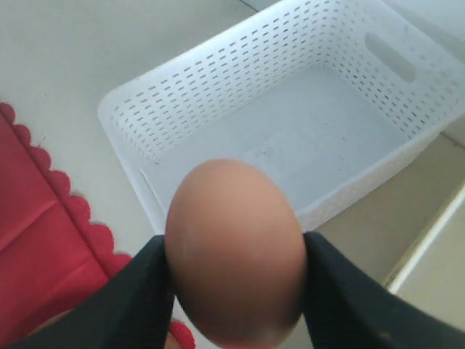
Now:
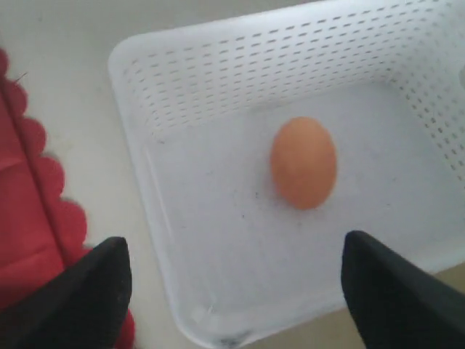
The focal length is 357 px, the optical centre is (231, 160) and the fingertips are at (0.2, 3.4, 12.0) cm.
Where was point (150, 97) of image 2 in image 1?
[137, 131]
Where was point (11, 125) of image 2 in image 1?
[42, 178]
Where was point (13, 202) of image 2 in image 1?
[56, 233]
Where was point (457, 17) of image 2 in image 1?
[347, 1]
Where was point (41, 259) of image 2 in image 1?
[85, 269]
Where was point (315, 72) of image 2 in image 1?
[258, 74]
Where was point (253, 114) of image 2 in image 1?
[222, 120]
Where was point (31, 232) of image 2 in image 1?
[74, 251]
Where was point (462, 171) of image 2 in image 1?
[394, 116]
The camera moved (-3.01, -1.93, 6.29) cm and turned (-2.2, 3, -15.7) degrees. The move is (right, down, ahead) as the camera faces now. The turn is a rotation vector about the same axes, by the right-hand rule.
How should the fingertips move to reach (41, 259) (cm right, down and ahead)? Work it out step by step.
In image 1: (85, 269)
Lens distortion: small
Without the rotation = (85, 269) rotated by (2.2, -3, 15.7) degrees = (41, 210)
Shift in y = 210 - 259 = -49 px
Pixels from centre = 210 - 160 = 50 px
Depth = (focal length * move down - pixels from centre * move ahead) / shift = (357 * (-1.93) - 50 * 6.29) / (-49) = (-689.01 - 314.5) / (-49) = -1003.51 / (-49) = 20.5 cm
Right of the camera: about -10.8 cm
Down from the camera: about 5.6 cm
From the fingertips = (right, down, depth) - fingertips = (-10.8, 5.6, 20.5) - (0.2, 3.4, 12.0) = (-11.0, 2.2, 8.5) cm
Would the fingertips close on that exact spot? no
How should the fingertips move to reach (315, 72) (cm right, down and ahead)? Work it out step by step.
In image 1: (258, 74)
Lens distortion: small
Without the rotation = (258, 74) rotated by (2.2, -3, 15.7) degrees = (264, 68)
Shift in x = 264 - 315 = -51 px
Pixels from centre = 264 - 231 = 33 px
Depth = (focal length * move right - pixels from centre * move ahead) / shift = (357 * (-3.01) - 33 * 6.29) / (-51) = (-1074.57 - 207.57) / (-51) = -1282.14 / (-51) = 25.1 cm
Right of the camera = (x - centre x) * depth / focal length = (315 - 231) * 25.1 / 357 = 5.9 cm
Down from the camera = (y - centre y) * depth / focal length = (72 - 160) * 25.1 / 357 = -6.2 cm
From the fingertips = (right, down, depth) - fingertips = (5.9, -6.2, 25.1) - (0.2, 3.4, 12.0) = (5.7, -9.6, 13.1) cm
Would the fingertips close on that exact spot? no
